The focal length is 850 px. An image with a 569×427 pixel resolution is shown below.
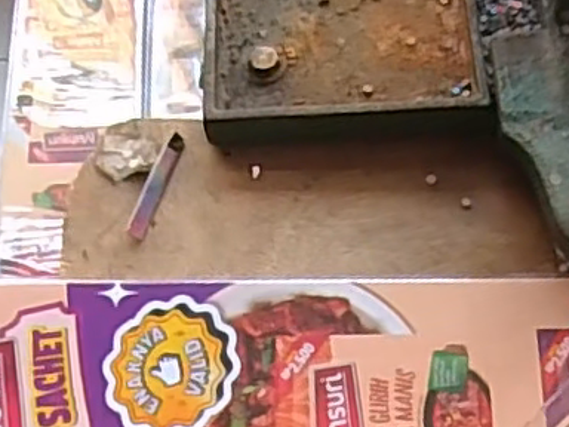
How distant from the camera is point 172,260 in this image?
1.265ft

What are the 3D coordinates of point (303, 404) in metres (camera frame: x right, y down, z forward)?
(0.008, 0.079, 0.353)

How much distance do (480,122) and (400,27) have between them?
0.206 ft

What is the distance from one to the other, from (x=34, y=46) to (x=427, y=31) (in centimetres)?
62.7

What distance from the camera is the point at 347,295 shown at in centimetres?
36.8

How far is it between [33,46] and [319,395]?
69.7cm

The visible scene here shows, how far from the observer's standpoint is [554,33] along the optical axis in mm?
377

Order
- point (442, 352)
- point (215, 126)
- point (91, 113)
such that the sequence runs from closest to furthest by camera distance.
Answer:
1. point (442, 352)
2. point (215, 126)
3. point (91, 113)

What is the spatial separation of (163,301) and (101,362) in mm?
35

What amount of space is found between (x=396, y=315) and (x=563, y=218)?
0.271 ft

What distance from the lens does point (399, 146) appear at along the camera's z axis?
40.2 cm

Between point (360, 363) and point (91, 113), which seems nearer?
point (360, 363)

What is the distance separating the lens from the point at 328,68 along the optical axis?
0.410 metres

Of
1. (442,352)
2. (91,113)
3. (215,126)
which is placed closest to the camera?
(442,352)

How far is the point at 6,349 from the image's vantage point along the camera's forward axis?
367 millimetres

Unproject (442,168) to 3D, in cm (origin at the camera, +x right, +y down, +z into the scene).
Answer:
(7.5, -2.1, 39.7)

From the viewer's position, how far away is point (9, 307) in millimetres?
377

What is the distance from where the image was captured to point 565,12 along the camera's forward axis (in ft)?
1.222

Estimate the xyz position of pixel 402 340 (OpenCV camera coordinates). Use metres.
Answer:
(0.051, 0.054, 0.361)

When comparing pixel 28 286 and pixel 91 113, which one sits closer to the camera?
pixel 28 286

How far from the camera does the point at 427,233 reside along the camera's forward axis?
385mm

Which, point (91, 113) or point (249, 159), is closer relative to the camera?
point (249, 159)

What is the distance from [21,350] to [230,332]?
86mm
